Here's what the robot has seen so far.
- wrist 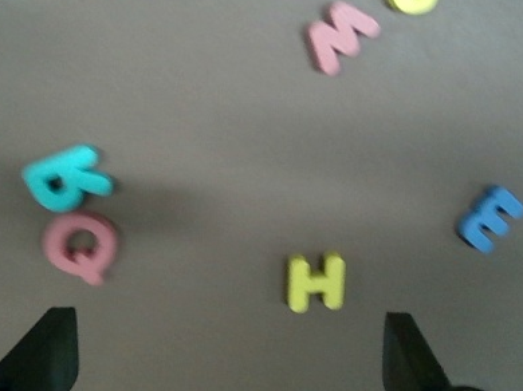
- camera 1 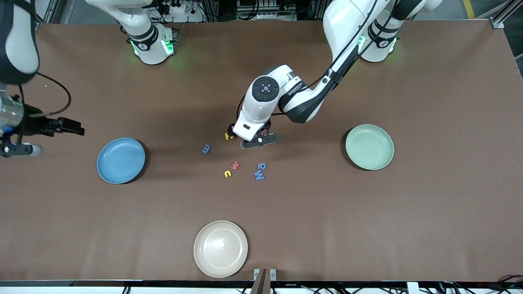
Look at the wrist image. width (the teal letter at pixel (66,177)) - 1.2 inches
